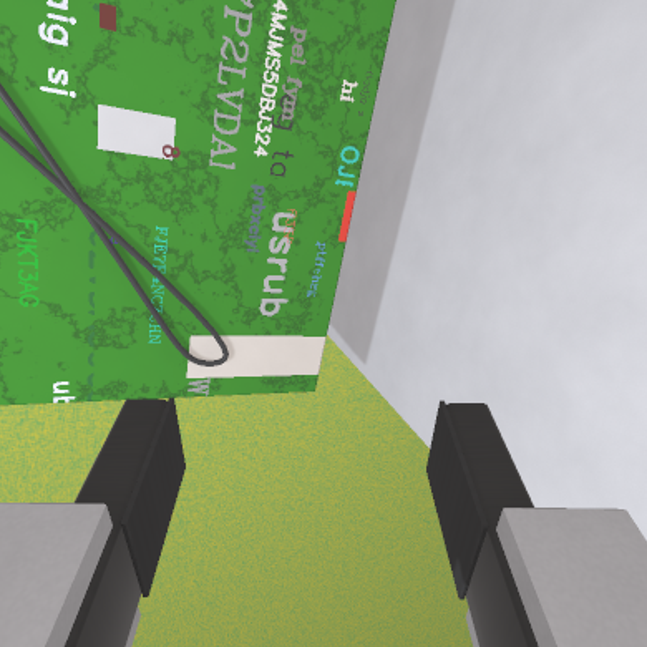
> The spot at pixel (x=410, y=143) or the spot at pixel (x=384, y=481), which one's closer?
The spot at pixel (x=410, y=143).
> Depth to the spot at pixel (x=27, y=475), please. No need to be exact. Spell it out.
Forty-seven inches.
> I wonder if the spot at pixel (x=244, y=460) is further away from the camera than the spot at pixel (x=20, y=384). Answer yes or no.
Yes.
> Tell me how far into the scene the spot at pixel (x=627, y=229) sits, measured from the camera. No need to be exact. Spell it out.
Eleven inches.
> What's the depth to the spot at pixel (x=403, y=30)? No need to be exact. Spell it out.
Twenty inches.
